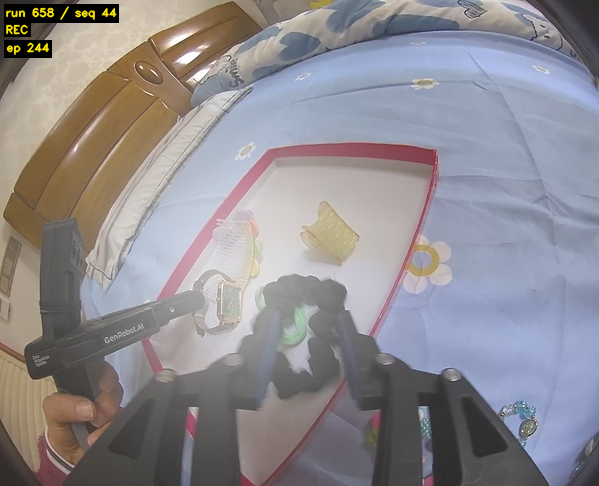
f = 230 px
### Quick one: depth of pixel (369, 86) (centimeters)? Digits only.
29.5

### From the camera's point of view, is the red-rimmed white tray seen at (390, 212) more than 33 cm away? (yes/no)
no

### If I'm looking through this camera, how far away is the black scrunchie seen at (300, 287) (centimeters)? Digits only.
14.4

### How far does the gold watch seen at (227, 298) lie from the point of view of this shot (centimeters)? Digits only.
18.4

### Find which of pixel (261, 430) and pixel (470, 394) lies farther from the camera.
pixel (261, 430)

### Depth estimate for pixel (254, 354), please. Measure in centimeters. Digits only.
8.0

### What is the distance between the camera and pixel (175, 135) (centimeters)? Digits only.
55.0

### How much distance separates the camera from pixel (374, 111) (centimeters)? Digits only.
25.4

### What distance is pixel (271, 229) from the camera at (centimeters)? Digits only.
23.0

